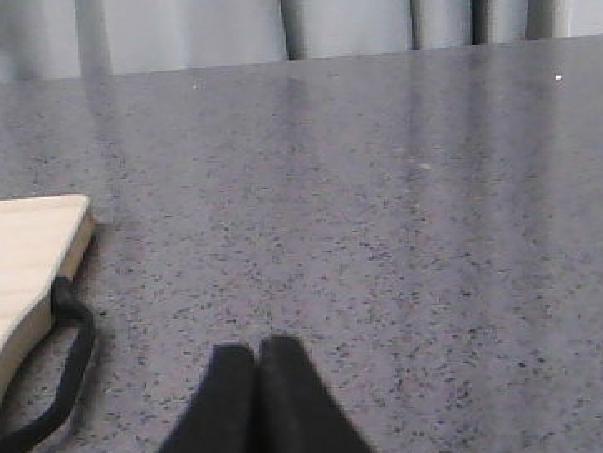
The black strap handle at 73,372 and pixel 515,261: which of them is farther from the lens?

Looks like pixel 515,261.

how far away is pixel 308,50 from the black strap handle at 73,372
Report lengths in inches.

It comes to 19.5 inches.

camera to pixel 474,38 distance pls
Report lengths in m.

Roughly 0.738 meters from the viewpoint.

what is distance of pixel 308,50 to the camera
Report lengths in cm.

It's about 72.1 centimeters away.

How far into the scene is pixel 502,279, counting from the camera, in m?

Around 0.342 meters.

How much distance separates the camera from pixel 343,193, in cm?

Close to 43.6 centimeters.

